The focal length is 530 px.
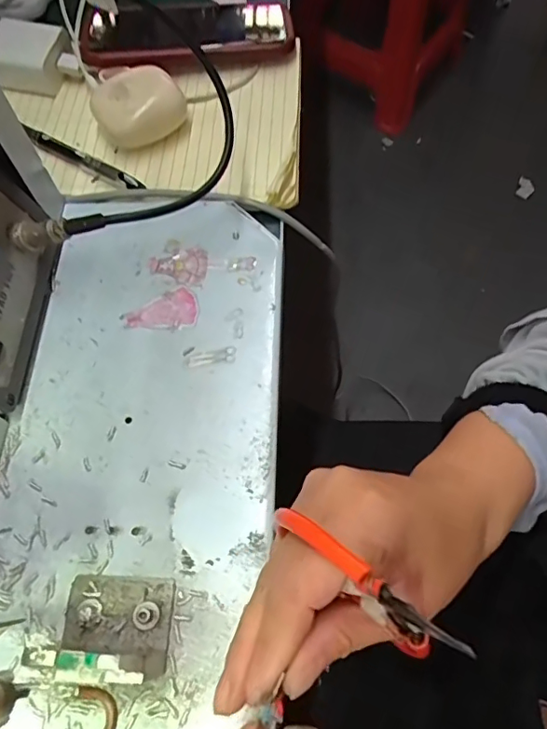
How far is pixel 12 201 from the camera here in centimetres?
31.3

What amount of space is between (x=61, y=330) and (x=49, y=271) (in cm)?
4.3

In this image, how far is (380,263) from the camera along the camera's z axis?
4.358 ft

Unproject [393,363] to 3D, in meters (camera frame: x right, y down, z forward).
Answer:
(0.246, -0.002, 1.068)

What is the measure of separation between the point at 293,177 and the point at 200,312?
126 millimetres

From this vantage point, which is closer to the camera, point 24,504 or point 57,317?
point 24,504

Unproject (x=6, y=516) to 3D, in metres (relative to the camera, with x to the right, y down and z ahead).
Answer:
(-0.139, 0.079, 0.275)

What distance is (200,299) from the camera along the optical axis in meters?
0.327

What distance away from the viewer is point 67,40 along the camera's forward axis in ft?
1.402

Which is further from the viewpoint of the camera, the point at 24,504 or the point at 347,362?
the point at 347,362

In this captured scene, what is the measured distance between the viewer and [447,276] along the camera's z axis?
49.82 inches

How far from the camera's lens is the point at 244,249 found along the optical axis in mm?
340

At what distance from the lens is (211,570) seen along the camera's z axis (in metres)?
0.259

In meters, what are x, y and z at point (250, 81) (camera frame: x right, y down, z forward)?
(-0.018, -0.220, 0.417)

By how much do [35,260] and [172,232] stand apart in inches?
3.33

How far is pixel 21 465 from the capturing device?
0.938 ft

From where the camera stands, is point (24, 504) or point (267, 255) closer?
point (24, 504)

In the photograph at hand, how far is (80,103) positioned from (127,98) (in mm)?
64

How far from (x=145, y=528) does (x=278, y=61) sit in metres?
0.365

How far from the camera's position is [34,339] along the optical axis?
0.318 m

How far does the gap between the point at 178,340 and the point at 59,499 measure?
10.9cm

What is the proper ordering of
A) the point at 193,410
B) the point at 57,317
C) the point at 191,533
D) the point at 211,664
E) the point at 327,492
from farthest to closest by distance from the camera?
the point at 57,317, the point at 193,410, the point at 191,533, the point at 211,664, the point at 327,492

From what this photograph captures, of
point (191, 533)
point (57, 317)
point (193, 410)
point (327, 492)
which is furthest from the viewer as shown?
point (57, 317)
